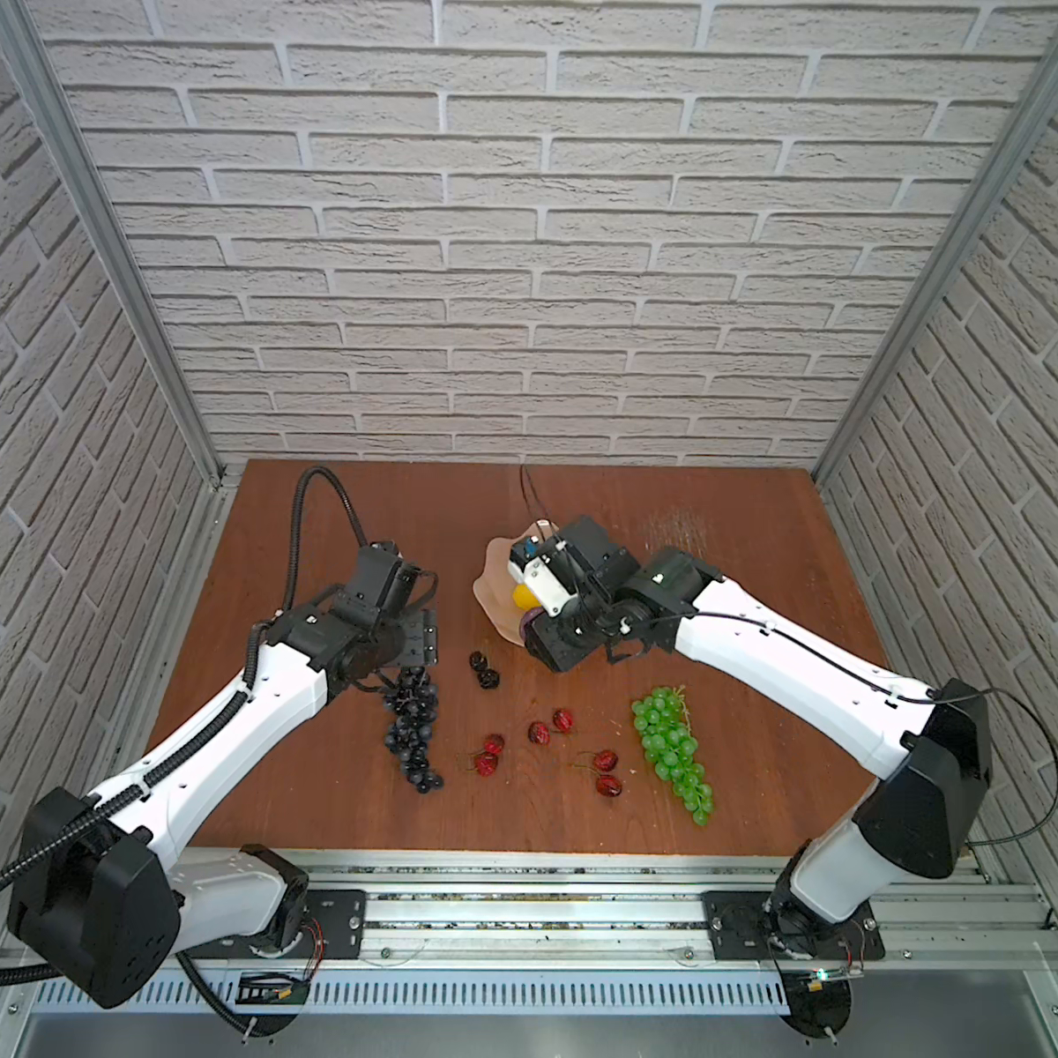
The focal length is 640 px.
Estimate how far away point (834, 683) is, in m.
0.47
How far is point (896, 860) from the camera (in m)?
0.49
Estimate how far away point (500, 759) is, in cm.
88.0
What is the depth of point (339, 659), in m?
0.56
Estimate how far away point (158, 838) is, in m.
0.41
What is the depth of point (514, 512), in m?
1.19
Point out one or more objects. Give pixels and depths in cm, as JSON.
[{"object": "green grape bunch", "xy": [663, 718], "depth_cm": 88.4}, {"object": "black cherry pair", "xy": [488, 678], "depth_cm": 94.4}]
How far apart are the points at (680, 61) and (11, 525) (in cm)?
95.7
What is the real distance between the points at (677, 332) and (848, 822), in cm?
78.2
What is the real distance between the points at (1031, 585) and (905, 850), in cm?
51.5
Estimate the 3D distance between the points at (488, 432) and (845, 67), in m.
0.73
